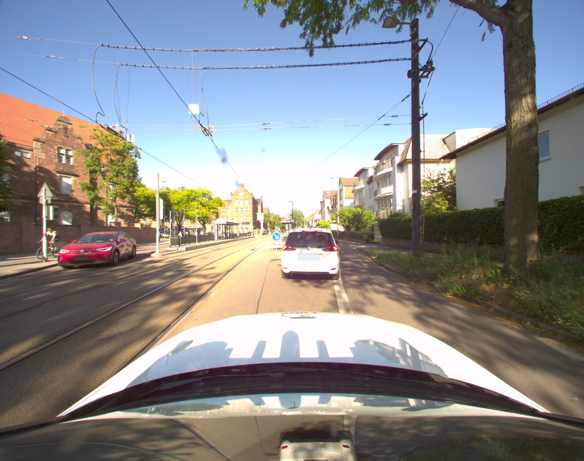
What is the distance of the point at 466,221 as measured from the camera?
987cm

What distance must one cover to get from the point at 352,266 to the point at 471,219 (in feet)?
18.6

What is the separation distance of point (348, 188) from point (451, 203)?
32.5m

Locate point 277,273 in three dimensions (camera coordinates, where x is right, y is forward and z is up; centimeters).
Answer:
(-65, 781, -157)

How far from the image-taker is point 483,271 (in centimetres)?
497

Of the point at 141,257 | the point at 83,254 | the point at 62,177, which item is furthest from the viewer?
the point at 62,177

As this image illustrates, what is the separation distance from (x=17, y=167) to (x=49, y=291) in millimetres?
36461

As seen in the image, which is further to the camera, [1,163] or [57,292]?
[1,163]

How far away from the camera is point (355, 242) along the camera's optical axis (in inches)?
998

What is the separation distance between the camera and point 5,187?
1579 centimetres

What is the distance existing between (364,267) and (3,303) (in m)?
10.5

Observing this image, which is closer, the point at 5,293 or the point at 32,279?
the point at 5,293

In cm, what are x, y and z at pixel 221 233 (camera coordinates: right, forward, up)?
(-1186, 3463, -74)

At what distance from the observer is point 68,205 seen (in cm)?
3073

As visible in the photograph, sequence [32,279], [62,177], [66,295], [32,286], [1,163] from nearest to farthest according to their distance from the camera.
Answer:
[66,295], [32,286], [32,279], [1,163], [62,177]

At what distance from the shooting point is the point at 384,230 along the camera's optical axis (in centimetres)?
1827

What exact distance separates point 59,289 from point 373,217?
91.4 feet

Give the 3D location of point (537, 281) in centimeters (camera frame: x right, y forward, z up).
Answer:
(422, 382, -90)

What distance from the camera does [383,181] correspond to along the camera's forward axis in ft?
92.7

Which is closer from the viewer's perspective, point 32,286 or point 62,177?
point 32,286

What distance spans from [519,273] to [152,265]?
41.1ft

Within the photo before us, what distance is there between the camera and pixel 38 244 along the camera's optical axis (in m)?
16.3

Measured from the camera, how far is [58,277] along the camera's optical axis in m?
7.92
